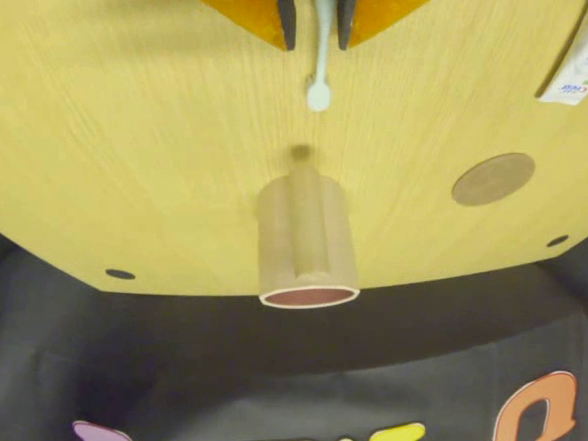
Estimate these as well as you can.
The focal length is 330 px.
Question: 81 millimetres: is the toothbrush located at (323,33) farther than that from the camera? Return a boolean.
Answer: true

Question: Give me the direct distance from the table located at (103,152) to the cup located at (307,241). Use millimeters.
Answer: 173 millimetres

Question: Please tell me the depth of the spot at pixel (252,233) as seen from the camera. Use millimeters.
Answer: 357 millimetres

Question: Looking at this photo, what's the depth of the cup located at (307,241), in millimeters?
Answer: 188 millimetres

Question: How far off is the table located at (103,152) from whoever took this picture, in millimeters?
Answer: 211 millimetres

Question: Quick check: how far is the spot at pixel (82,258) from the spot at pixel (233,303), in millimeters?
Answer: 299 millimetres

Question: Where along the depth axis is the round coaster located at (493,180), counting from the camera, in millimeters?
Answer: 274 millimetres

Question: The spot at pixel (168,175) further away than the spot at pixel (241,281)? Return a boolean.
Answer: false

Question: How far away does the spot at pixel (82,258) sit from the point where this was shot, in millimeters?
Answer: 432 millimetres

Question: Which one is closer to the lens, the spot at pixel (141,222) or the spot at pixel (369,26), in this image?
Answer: the spot at pixel (369,26)

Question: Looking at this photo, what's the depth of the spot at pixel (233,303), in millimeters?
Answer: 600 millimetres

